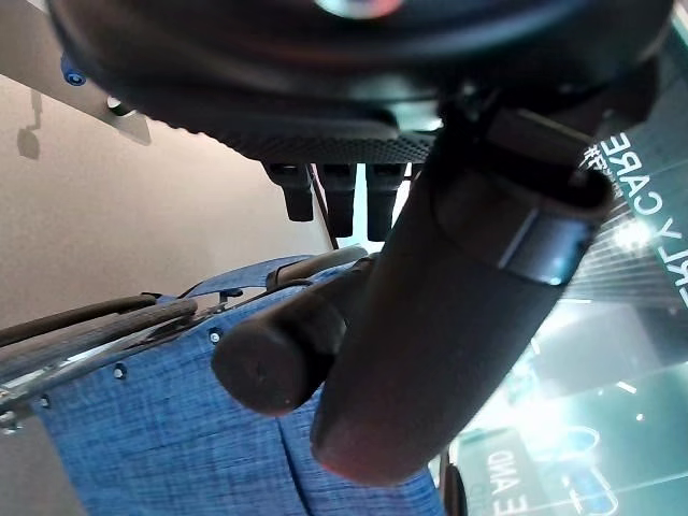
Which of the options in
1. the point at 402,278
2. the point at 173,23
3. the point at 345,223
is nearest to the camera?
the point at 173,23

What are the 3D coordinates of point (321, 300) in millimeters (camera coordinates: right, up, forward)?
(-11, -9, 92)

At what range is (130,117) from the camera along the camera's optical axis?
949mm

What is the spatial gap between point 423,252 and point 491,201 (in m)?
0.014

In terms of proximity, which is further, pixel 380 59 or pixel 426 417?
pixel 426 417

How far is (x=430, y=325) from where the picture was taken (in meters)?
0.062

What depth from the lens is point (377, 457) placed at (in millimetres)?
76

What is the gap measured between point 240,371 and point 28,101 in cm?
104.0

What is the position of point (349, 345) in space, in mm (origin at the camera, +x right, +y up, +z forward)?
(-2, -17, 74)

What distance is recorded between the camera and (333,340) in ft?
0.279

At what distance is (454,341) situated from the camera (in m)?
0.062

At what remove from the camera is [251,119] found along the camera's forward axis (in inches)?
2.15

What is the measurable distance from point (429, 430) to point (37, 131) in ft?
3.449

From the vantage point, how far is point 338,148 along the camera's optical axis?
0.256 ft

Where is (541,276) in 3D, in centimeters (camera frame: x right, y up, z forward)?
(3.0, -0.1, 5.5)

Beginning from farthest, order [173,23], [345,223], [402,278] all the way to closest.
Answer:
[345,223] > [402,278] > [173,23]

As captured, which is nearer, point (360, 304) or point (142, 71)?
point (142, 71)

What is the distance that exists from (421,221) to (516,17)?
3.1cm

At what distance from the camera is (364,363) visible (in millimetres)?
71

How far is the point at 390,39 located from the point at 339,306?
2.50 inches

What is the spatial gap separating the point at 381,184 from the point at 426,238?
0.287ft

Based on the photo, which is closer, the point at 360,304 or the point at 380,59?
the point at 380,59

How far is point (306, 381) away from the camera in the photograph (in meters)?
0.077
